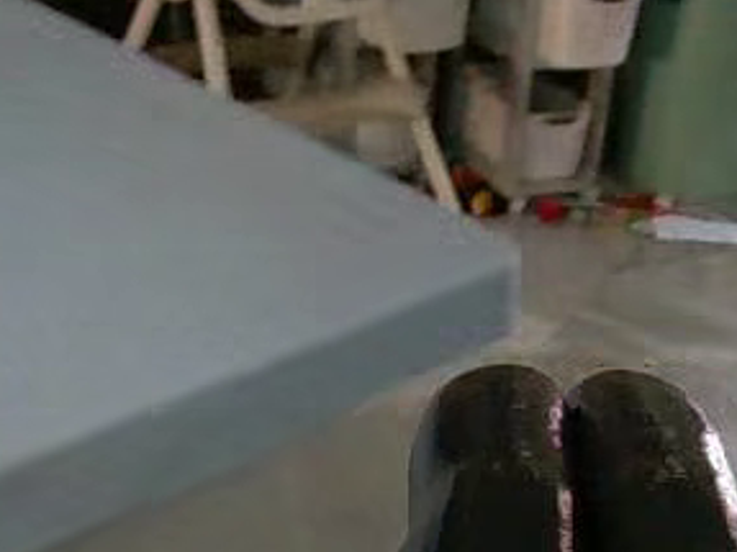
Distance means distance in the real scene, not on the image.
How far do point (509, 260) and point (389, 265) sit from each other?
0.204 ft

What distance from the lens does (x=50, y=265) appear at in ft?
1.562

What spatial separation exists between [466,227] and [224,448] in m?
0.185

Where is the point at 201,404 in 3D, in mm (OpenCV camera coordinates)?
(-64, 50, 407)

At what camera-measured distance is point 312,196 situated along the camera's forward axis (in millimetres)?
557

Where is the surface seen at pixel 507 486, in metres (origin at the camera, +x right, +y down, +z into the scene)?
(0.010, 0.015, 0.070)

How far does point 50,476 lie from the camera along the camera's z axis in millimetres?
371

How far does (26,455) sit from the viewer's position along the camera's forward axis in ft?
1.194

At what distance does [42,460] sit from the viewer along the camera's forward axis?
0.367m

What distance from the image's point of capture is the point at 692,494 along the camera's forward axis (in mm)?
71

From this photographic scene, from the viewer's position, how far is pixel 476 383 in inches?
3.53

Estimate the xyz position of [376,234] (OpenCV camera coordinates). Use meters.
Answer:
(0.005, -0.020, 0.524)

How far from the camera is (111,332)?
0.432m

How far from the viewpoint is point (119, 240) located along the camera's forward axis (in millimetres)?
503
